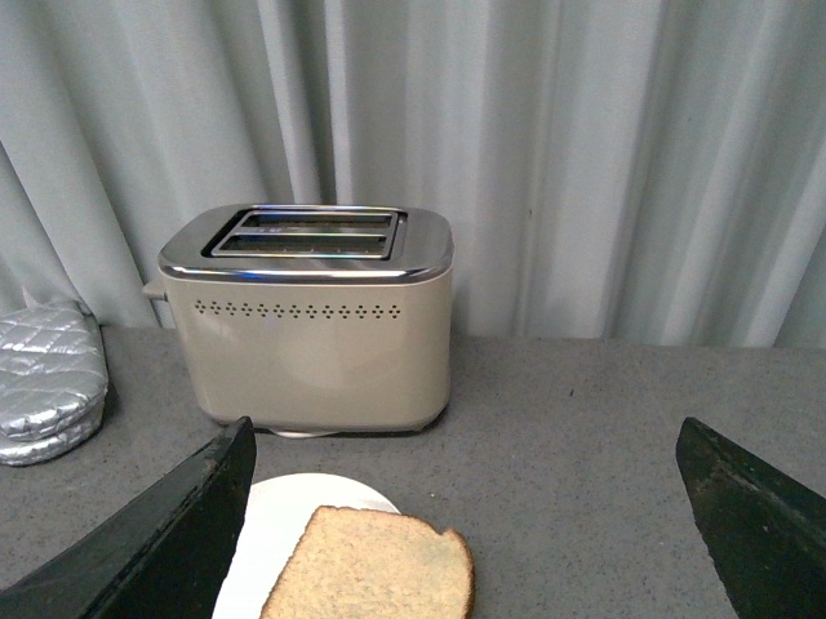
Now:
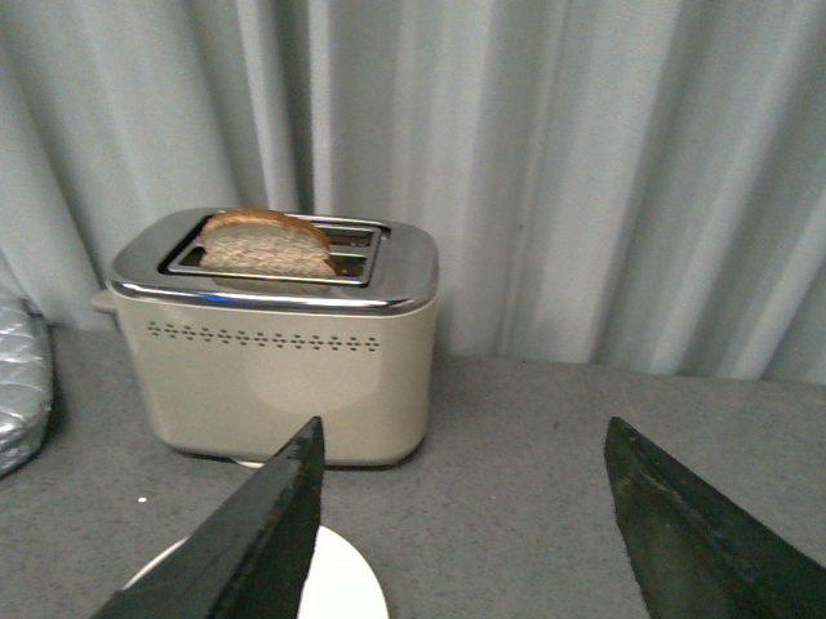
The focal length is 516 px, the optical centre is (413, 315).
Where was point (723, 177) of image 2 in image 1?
[718, 150]
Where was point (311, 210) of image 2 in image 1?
[333, 205]
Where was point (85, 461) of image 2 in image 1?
[140, 436]
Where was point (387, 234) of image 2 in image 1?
[404, 217]
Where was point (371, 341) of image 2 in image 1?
[393, 308]
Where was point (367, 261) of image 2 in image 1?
[386, 239]
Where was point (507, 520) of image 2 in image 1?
[527, 475]
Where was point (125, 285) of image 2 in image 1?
[174, 268]
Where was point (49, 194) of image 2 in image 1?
[98, 201]
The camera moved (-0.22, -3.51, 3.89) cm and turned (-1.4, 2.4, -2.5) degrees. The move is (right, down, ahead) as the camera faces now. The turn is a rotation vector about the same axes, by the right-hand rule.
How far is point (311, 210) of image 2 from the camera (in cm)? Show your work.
In image 1: (333, 205)
Lens distortion: small
With the camera's turn undone = (333, 205) rotated by (1.4, -2.4, 2.5) degrees = (315, 187)
Disparity in y = 187 - 210 = -23 px
Pixels from centre = 187 - 315 = -128 px
Depth = (focal length * move down - pixels from centre * move ahead) / disparity = (516 * (-3.51) - (-128) * 3.89) / (-23) = (-1811.16 - (-497.92)) / (-23) = -1313.24 / (-23) = 57.1 cm
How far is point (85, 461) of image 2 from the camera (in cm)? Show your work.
In image 1: (140, 436)
Lens distortion: small
With the camera's turn undone = (140, 436) rotated by (1.4, -2.4, 2.5) degrees = (108, 413)
Disparity in y = 413 - 461 = -48 px
Pixels from centre = 413 - 315 = 98 px
Depth = (focal length * move down - pixels from centre * move ahead) / disparity = (516 * (-3.51) - 98 * 3.89) / (-48) = (-1811.16 - 381.22) / (-48) = -2192.38 / (-48) = 45.7 cm
